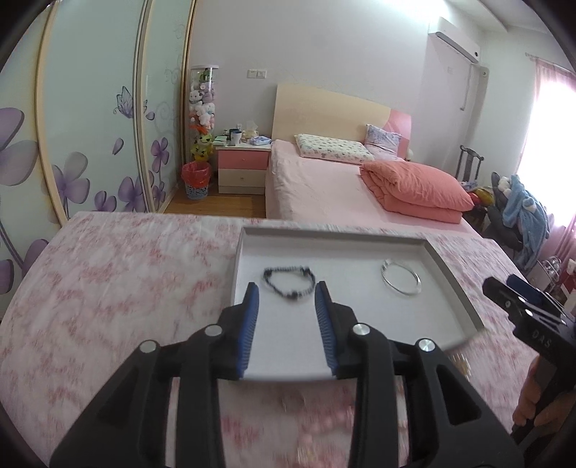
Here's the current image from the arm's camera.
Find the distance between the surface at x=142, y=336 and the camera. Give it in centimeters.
18.3

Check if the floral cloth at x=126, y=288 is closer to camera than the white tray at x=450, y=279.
yes

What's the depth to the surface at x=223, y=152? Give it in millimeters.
1739

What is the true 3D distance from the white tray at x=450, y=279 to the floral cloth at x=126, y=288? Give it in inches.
18.8

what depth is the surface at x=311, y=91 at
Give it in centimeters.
174.6

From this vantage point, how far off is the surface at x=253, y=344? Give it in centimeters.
20.6

